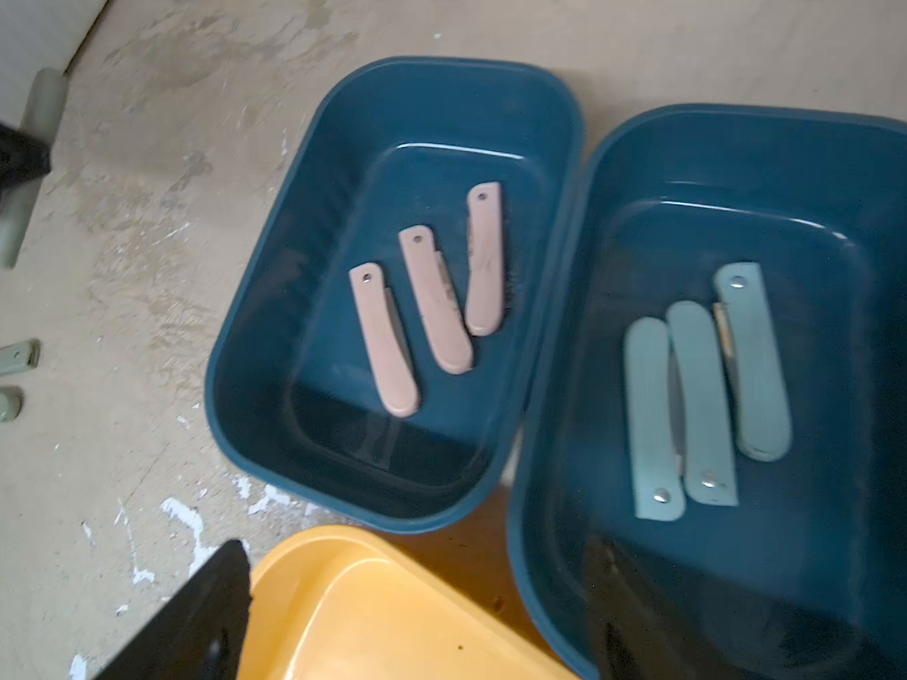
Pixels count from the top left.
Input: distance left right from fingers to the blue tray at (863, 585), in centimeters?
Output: Right by 19.4 centimeters
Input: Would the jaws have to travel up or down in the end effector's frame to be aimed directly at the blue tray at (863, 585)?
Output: Down
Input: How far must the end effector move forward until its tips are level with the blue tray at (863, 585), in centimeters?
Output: 6.5 centimeters
